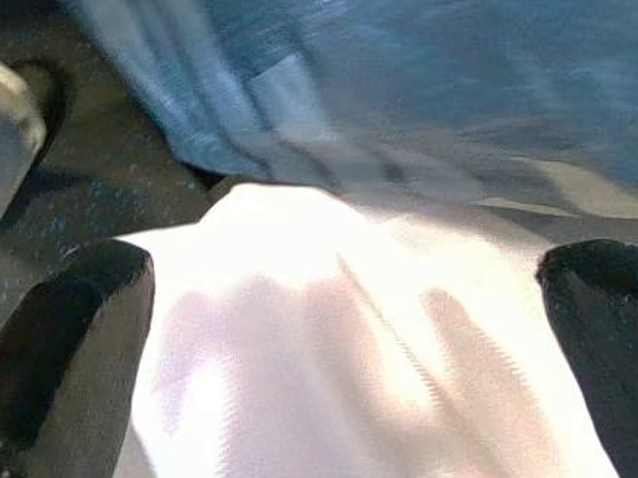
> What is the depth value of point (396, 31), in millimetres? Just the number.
170
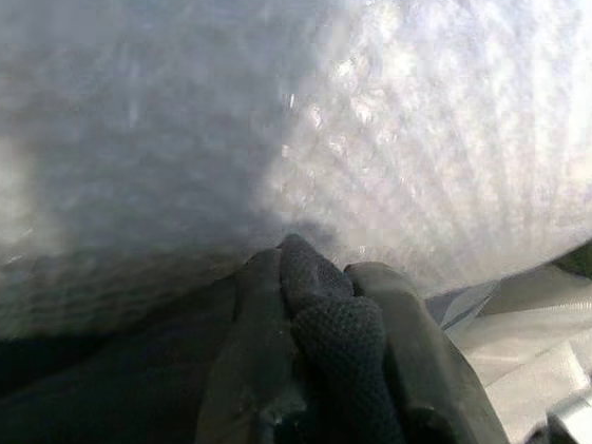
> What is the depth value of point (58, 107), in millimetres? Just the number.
70
